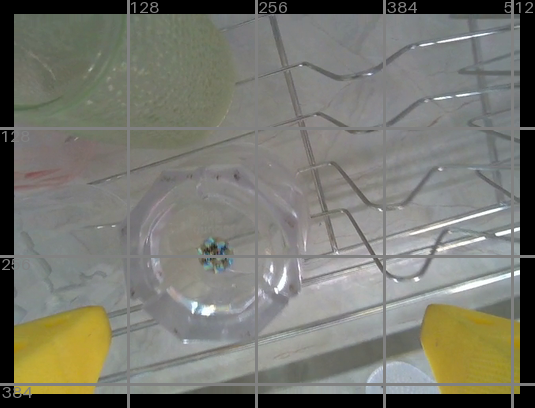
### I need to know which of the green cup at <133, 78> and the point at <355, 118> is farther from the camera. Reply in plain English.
The point at <355, 118> is deeper.

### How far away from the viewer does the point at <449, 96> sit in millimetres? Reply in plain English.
Somewhere near 207 mm.

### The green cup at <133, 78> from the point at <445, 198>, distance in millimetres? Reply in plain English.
Roughly 216 mm.

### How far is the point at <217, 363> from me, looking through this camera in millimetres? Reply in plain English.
Maybe 247 mm.

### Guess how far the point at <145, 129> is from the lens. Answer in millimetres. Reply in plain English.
Roughly 115 mm.

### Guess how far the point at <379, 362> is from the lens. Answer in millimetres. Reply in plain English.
Approximately 245 mm.

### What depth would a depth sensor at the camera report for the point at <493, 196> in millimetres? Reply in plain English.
Maybe 220 mm.

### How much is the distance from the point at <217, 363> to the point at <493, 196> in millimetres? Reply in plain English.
roughly 243 mm

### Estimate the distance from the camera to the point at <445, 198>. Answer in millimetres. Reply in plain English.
Approximately 220 mm.

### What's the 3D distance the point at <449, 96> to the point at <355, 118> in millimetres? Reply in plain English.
Best guess: 64 mm.

